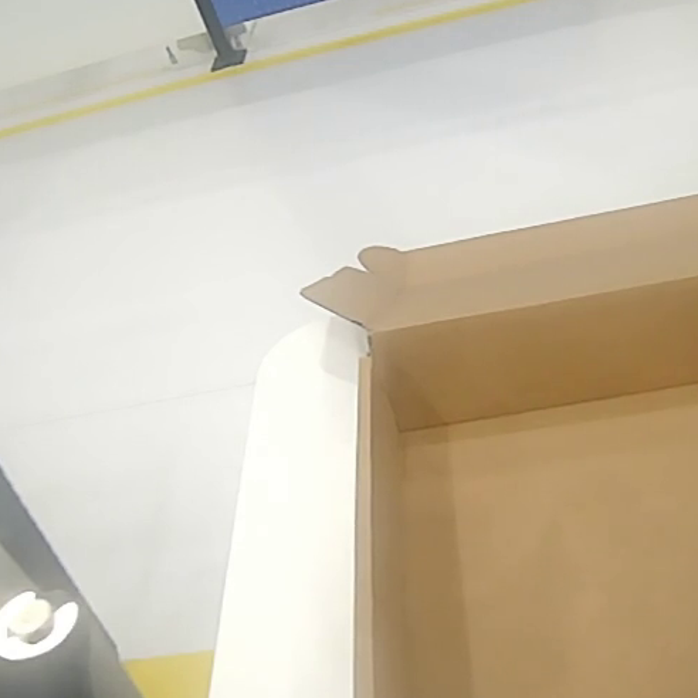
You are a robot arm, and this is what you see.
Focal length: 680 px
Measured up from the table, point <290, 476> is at 0.0 inches.
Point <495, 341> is 1.8 inches above the table.
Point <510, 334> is 1.9 inches above the table.
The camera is 12.3 inches above the table.
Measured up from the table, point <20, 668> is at 9.6 inches.
